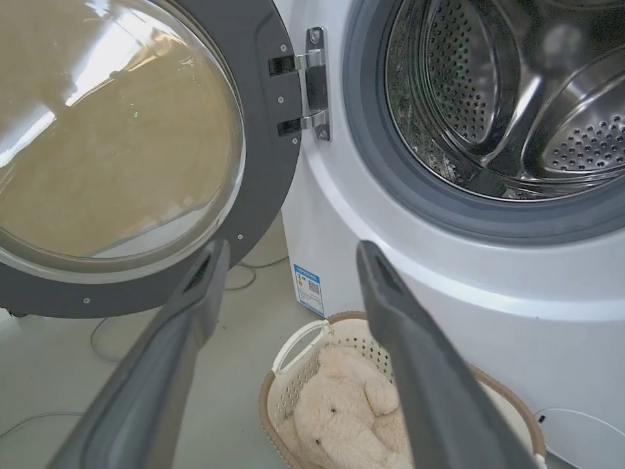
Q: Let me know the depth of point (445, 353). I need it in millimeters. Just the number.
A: 71
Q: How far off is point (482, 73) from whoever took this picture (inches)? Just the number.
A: 24.5
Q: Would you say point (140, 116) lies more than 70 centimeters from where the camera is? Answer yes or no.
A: no
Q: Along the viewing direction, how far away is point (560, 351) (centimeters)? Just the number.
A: 35.5
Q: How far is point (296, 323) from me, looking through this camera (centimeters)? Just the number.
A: 69.4
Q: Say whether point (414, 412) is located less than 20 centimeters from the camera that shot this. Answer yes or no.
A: yes
